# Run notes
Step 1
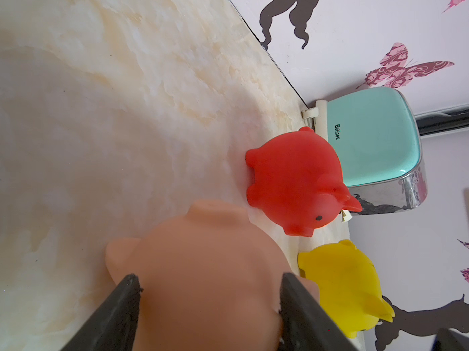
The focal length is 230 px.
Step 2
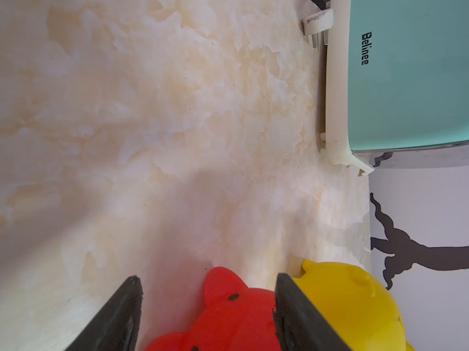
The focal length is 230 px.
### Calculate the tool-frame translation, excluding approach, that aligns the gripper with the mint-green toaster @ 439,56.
26.9 cm to the right, 7.2 cm up

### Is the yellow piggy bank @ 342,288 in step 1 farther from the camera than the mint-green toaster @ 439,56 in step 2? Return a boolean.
true

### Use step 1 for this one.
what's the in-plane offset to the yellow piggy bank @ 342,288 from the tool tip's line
18.9 cm to the right, 20.4 cm down

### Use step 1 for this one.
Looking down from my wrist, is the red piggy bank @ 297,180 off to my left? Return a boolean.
false

